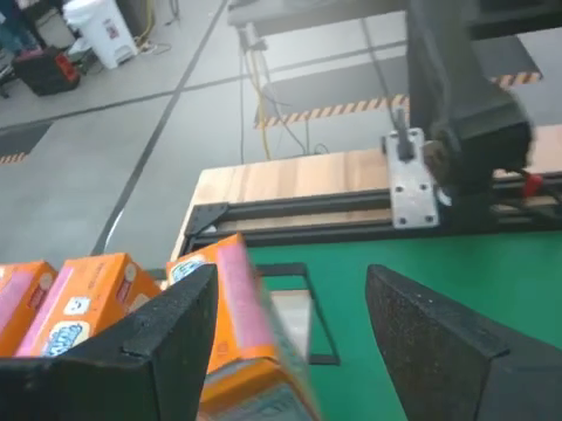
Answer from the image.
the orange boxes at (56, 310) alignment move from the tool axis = 11.3 centimeters to the left, then 5.6 centimeters down
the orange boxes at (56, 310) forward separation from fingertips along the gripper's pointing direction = 6.6 centimeters
